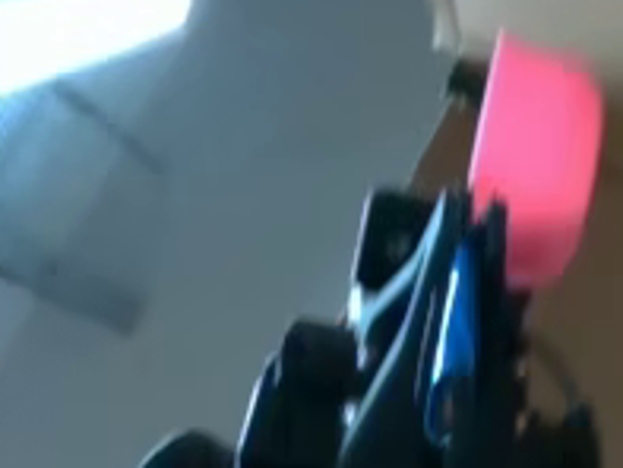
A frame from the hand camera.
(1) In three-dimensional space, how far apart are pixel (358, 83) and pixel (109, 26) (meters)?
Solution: 0.669 m.
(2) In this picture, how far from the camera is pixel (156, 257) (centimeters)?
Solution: 269.7 cm.
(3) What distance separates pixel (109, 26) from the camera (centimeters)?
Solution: 224.9 cm.
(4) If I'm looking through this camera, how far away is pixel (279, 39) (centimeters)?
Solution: 276.1 cm.
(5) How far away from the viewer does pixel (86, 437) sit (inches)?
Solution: 102.9 in.
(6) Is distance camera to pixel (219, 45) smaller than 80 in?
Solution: No.
